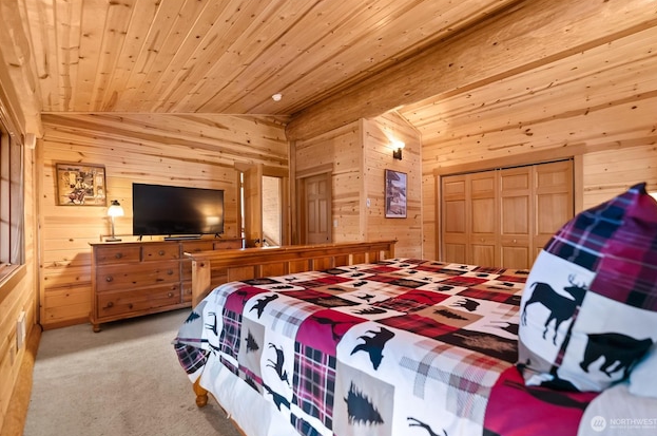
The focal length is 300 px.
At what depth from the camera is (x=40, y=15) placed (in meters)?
1.68

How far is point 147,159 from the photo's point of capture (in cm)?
405

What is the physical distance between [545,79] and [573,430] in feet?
13.6

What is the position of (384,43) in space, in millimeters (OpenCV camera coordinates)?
(532, -1649, 2867)

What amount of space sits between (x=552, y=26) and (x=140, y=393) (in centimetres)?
401

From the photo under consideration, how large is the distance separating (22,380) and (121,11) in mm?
2497

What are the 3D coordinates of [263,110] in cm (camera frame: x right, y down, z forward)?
(-99, -164, 462)

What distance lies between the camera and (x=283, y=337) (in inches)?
49.4

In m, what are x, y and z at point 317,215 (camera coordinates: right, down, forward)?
(-0.17, -0.04, 5.10)

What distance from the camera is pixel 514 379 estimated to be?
2.42ft

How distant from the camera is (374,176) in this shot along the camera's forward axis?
4331mm

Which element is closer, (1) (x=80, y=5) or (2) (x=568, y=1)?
(1) (x=80, y=5)

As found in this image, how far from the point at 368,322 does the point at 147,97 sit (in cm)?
349

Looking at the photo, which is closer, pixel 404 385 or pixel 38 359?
pixel 404 385

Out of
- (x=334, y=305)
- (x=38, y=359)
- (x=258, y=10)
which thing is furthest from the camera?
(x=38, y=359)

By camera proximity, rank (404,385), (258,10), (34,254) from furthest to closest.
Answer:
(34,254) > (258,10) > (404,385)

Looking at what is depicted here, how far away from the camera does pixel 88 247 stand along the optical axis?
12.0 ft

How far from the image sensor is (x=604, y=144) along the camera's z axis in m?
3.52

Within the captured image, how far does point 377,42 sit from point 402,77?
2.20 feet

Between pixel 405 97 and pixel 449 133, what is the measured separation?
1817 mm

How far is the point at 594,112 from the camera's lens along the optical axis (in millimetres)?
3576

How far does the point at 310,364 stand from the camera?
113 cm

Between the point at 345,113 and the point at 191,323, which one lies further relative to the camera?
the point at 345,113
